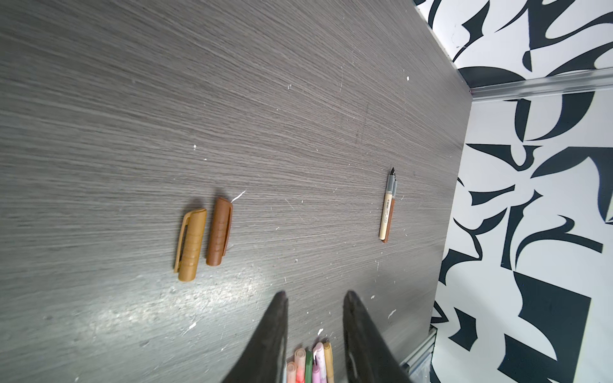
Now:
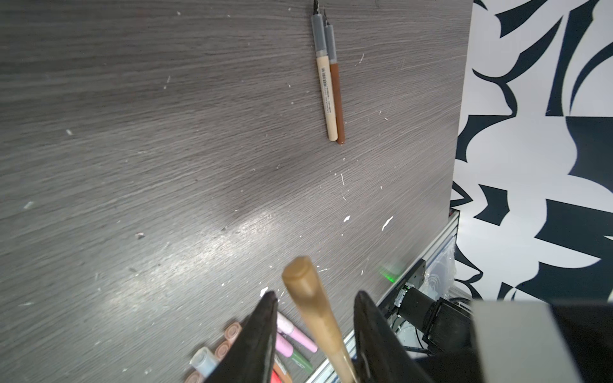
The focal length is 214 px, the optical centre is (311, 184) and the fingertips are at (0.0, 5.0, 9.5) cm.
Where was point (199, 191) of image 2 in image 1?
[323, 246]
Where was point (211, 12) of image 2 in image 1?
[358, 166]
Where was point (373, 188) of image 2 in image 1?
[390, 280]
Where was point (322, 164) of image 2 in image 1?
[372, 252]
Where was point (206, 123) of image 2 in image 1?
[339, 212]
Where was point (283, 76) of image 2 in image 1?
[371, 198]
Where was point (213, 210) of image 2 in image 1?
[323, 259]
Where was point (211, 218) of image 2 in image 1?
[320, 263]
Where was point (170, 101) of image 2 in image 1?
[332, 198]
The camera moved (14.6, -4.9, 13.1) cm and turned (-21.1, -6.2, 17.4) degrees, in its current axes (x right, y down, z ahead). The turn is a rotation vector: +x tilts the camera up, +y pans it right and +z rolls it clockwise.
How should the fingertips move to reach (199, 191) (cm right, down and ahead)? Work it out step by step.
Match in image 1: (323, 246)
Lens distortion: small
Without the rotation = (323, 246) rotated by (21.1, 6.2, -17.4) degrees = (352, 157)
Disparity in x = 352 - 199 = 153 px
Pixels from centre = 352 - 311 = 41 px
Depth = (focal length · move right - pixels from centre · move ahead) / disparity = (214 · 14.6 - 41 · 13.1) / 153 = (3124.4 - 537.1) / 153 = 2587.3 / 153 = 16.9 cm
Right of the camera = (x - centre x) · depth / focal length = (199 - 311) · 16.9 / 214 = -8.8 cm
Down from the camera = (y - centre y) · depth / focal length = (191 - 184) · 16.9 / 214 = 0.6 cm
Offset = (right, down, depth) - fingertips = (-8.8, 0.6, 16.9) - (0.0, 5.0, 9.5) = (-8.8, -4.4, 7.4) cm
Between the fingers? no
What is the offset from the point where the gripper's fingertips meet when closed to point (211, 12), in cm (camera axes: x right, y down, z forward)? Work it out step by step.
Match in image 1: (358, 166)
Lens distortion: small
Without the rotation = (358, 166) rotated by (21.1, 6.2, -17.4) degrees = (368, 59)
Disparity in x = 368 - 211 = 157 px
Pixels from centre = 368 - 311 = 57 px
Depth = (focal length · move right - pixels from centre · move ahead) / disparity = (214 · 14.6 - 57 · 13.1) / 157 = (3124.4 - 746.7) / 157 = 2377.7 / 157 = 15.1 cm
Right of the camera ≈ -7.1 cm
Down from the camera ≈ -11.4 cm
Offset = (right, down, depth) - fingertips = (-7.1, -11.4, 15.1) - (0.0, 5.0, 9.5) = (-7.1, -16.4, 5.6) cm
Between the fingers? no
